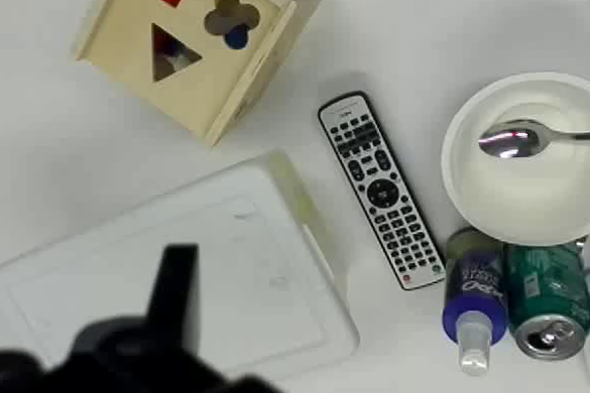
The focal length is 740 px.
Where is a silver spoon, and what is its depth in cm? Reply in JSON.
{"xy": [519, 137], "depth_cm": 62.5}
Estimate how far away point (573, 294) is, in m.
0.583
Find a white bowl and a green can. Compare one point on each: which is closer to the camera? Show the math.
White bowl: at (538, 200), depth: about 63.5 cm
Green can: at (551, 313), depth: about 56.7 cm
Compare the depths: 56.7 < 63.5
Answer: green can
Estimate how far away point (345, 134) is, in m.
0.657
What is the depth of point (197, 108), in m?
0.564
